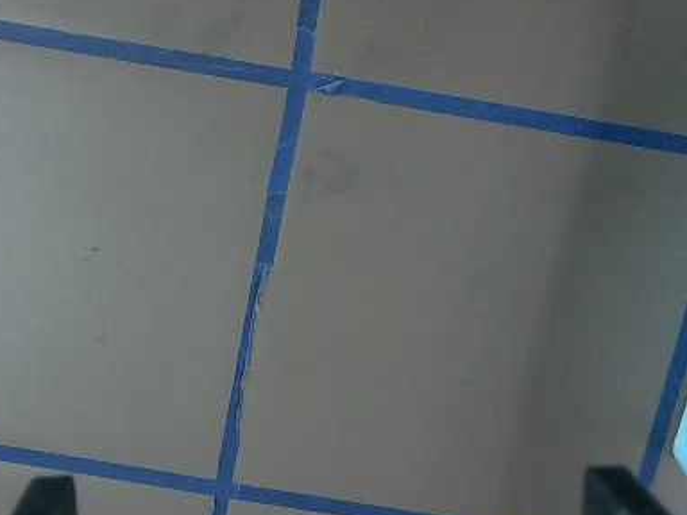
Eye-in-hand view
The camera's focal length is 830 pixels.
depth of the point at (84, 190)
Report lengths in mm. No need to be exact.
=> 440
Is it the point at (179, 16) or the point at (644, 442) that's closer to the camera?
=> point at (179, 16)
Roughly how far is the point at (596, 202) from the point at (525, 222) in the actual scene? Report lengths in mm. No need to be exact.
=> 39
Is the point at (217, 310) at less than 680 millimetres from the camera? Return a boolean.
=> true
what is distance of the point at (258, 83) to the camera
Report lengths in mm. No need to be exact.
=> 432
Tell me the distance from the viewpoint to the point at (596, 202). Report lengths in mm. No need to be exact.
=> 464
